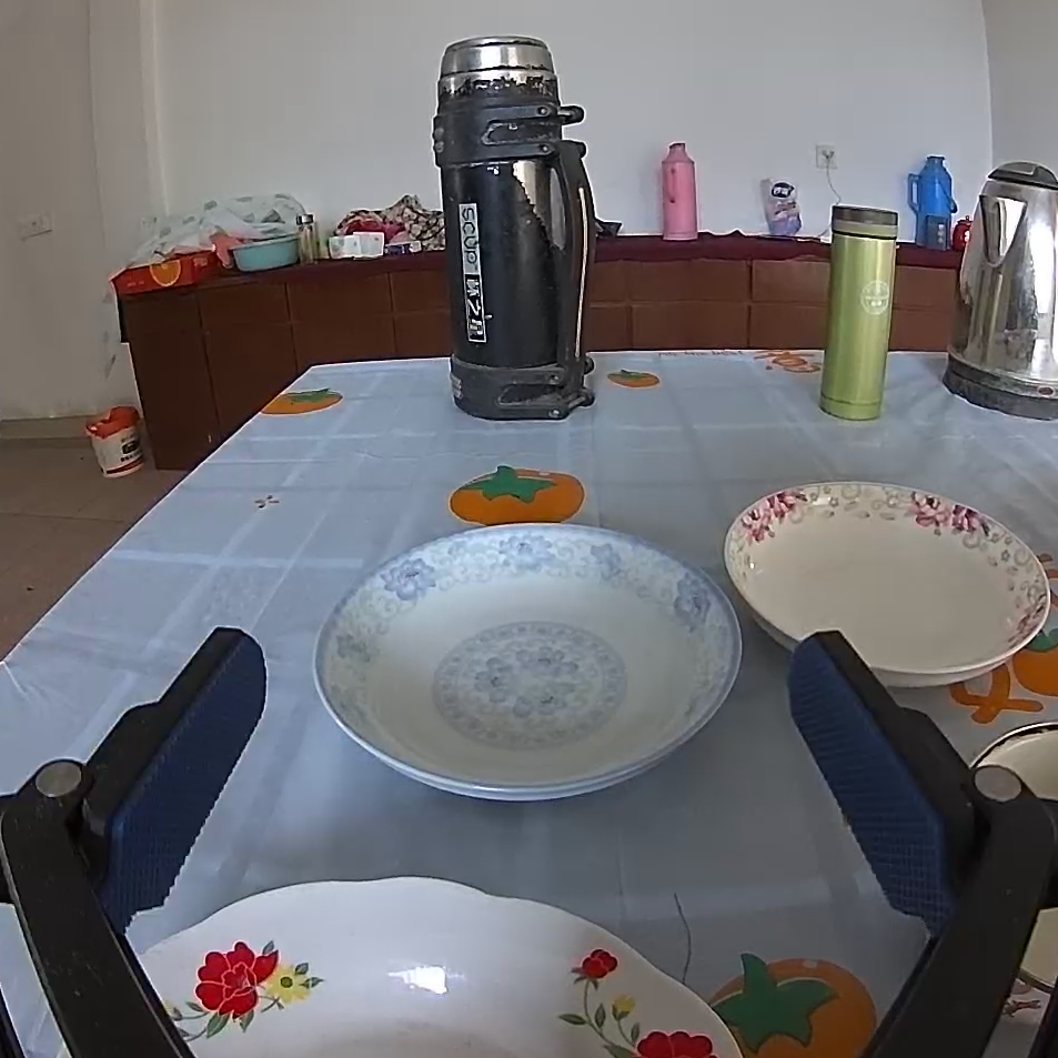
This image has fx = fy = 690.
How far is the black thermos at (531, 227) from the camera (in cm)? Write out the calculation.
True size ≈ 12.8 cm
Endpoints: (445, 234), (596, 222)
Size in pixels = √((596 - 445)² + (234 - 222)²) = 151 px
Distance from the camera = focal length × true size / size in pixels = 690 × 12.8 / 151 = 58.5 cm
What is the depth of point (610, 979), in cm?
13.5
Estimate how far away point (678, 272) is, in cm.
219.5
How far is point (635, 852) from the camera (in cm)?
20.0
